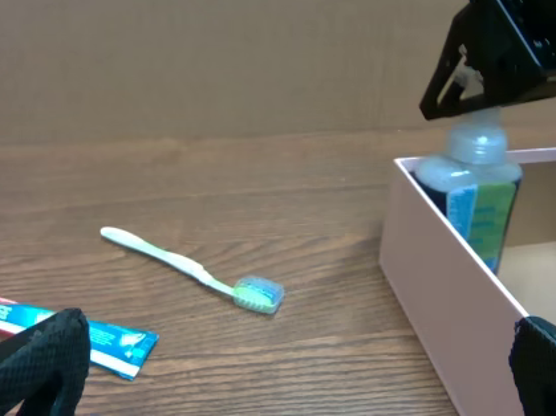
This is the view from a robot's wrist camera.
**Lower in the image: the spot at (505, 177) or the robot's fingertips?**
the robot's fingertips

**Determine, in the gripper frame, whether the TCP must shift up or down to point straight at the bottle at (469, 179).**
down

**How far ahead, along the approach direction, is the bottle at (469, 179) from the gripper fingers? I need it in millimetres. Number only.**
193

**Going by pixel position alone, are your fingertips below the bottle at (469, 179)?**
yes

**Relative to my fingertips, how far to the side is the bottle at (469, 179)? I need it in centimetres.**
11.3 to the right

